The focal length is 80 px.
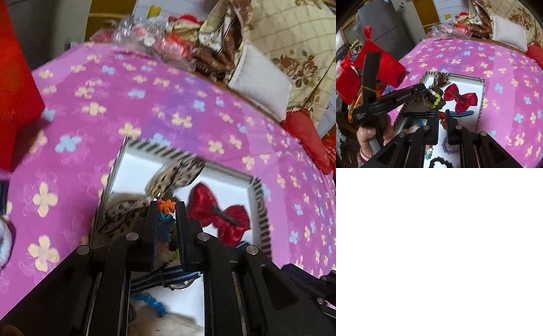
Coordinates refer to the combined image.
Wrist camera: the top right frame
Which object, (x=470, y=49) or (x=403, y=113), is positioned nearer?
(x=403, y=113)

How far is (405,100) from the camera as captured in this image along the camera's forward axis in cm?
11.1

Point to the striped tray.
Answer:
(480, 103)

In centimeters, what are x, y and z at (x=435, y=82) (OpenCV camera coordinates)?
(-1.7, -2.9, 26.1)

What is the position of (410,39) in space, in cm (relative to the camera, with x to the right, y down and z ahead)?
(-61.0, -104.9, 128.5)

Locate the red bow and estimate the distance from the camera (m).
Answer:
[460,98], 0.228 m

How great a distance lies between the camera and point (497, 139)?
0.466ft

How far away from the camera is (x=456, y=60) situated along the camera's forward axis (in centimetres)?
36.8

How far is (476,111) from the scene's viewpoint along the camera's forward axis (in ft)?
0.670

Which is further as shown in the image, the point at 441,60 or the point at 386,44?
the point at 386,44

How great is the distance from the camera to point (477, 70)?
296mm

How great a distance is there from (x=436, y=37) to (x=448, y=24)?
0.239 metres

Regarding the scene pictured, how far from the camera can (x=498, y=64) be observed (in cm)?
28.7

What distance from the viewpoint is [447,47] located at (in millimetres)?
478

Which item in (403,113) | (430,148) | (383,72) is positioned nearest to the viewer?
(430,148)

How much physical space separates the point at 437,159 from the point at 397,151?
0.544 ft

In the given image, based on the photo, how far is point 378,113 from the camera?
0.078 m

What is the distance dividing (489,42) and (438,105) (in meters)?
0.714

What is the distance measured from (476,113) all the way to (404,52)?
1313mm
